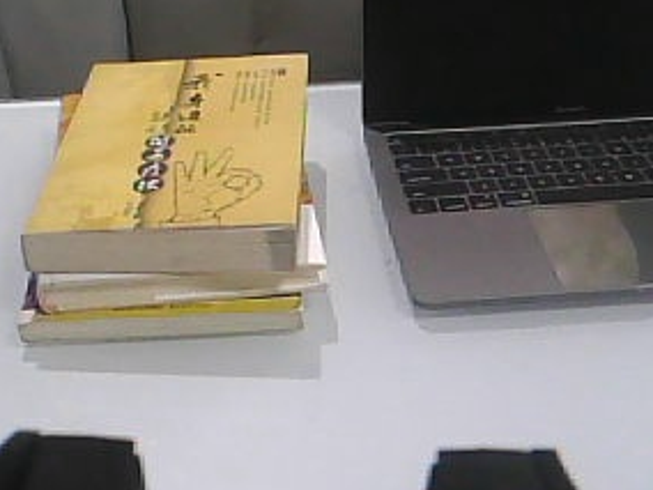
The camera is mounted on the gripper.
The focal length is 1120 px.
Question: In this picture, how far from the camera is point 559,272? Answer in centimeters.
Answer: I'd estimate 64.3 centimeters.

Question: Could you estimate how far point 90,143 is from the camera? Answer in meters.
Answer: 0.660 meters.

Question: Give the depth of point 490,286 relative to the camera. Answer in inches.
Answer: Somewhere near 24.9 inches.

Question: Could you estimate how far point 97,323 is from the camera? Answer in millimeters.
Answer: 597 millimeters, roughly.

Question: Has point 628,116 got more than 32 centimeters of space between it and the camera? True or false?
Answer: true

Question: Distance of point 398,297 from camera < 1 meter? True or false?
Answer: true

